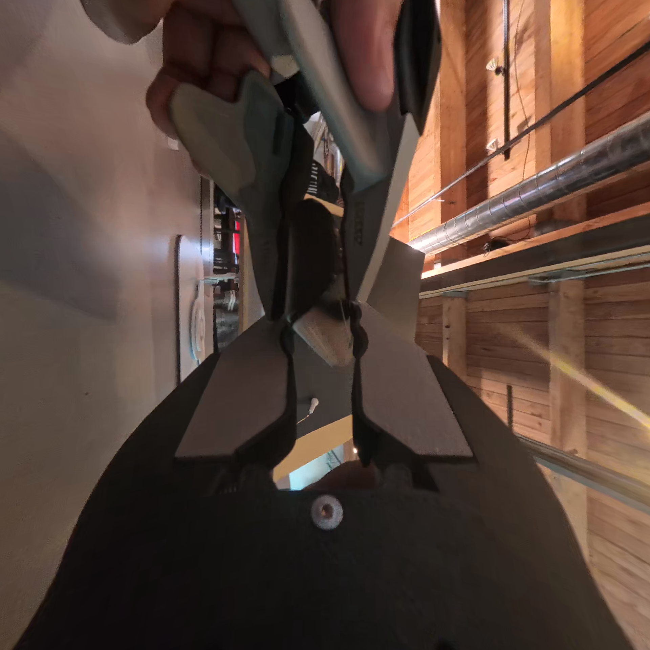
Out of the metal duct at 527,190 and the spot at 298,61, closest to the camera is the spot at 298,61.
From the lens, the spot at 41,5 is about 10.1 cm away.
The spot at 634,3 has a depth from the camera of 194.1 cm.
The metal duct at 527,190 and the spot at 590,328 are 123.6 cm apart.
